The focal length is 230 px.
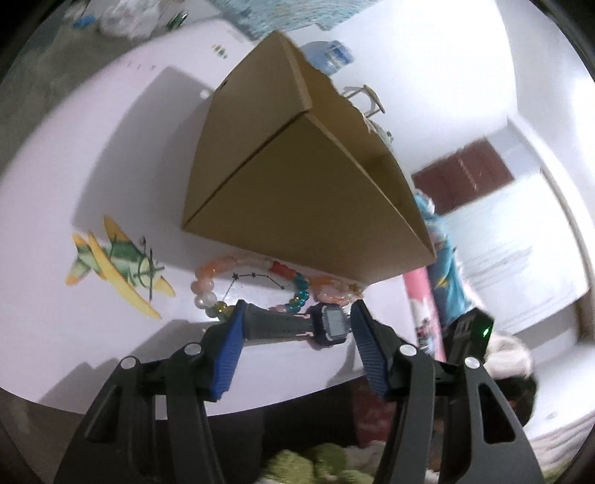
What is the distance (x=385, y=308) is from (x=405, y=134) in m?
2.770

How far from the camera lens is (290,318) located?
0.178 metres

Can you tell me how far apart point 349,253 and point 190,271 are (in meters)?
0.145

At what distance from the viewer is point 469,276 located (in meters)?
2.122

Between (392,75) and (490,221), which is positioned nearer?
(392,75)

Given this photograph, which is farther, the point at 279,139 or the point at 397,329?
the point at 397,329

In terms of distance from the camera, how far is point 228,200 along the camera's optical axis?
12.7cm

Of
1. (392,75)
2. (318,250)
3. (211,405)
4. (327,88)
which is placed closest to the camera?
(211,405)

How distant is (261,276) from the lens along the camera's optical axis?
0.194 m

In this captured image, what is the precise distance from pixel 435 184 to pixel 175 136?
336.6 cm

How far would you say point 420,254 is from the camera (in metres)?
0.247

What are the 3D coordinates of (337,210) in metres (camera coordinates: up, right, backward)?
(0.026, 0.026, -0.148)

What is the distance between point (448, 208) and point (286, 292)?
122.00 inches

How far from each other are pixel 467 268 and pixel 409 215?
2573 millimetres

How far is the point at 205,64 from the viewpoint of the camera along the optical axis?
23.7cm

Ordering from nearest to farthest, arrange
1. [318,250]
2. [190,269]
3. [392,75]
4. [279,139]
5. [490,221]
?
[279,139]
[190,269]
[318,250]
[392,75]
[490,221]

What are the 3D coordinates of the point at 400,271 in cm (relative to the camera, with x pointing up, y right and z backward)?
(-3.0, 14.9, -30.8)

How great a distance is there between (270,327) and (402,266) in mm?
205

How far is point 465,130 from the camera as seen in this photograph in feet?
7.093

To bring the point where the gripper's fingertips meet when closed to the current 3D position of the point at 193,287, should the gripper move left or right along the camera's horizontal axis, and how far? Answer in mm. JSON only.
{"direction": "left", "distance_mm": 70}

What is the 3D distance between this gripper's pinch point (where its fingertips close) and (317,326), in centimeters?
8.4

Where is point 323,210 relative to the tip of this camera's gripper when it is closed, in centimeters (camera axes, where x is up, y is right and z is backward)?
(6.1, 1.7, -1.6)

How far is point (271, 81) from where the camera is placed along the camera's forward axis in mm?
113

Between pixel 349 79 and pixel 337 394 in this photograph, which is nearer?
pixel 337 394

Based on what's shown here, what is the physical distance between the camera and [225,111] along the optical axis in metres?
0.161

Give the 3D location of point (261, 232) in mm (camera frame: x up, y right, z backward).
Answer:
(13, -27, -166)

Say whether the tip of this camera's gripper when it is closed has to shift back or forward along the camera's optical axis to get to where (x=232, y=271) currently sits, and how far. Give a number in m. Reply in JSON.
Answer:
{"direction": "forward", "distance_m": 0.043}
